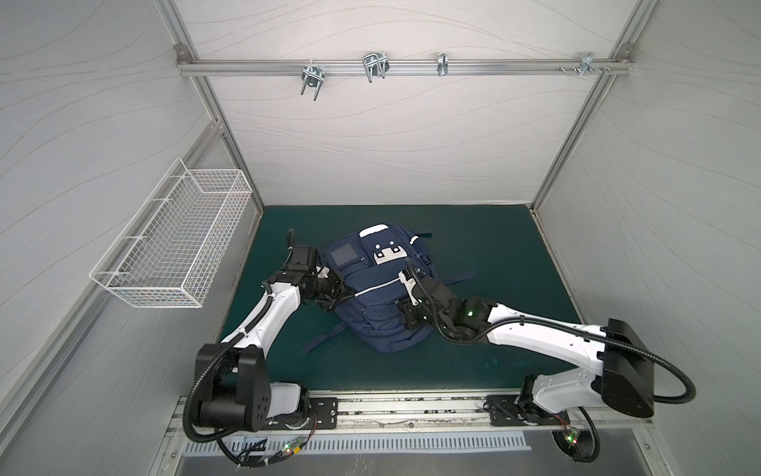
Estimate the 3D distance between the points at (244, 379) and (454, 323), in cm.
38.6
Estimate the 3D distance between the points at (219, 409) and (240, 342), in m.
0.091
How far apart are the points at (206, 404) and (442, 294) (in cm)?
44.0
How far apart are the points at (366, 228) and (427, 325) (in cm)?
49.4
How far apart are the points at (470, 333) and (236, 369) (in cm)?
40.9
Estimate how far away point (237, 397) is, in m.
0.424
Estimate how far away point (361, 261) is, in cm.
96.7
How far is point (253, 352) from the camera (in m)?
0.425
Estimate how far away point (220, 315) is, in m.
0.980
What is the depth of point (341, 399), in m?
0.786
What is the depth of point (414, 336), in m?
0.835
